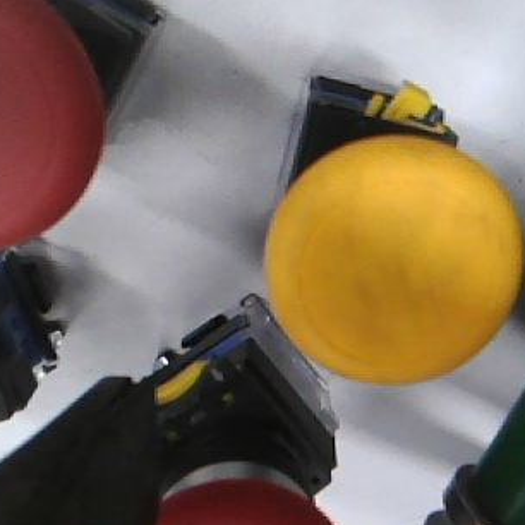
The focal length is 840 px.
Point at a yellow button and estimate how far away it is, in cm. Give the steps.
Position in the image: (397, 239)
Opposite edges: (281, 203), (506, 316)
Apparent span = sqrt((506 - 281)^2 + (316 - 203)^2) = 252 px
Real span ≈ 3.7 cm
Depth = focal length * real span / apparent span = 840 * 3.7 / 252 = 12.3 cm
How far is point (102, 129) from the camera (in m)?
0.116
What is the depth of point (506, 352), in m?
0.210
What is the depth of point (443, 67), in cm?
18.9
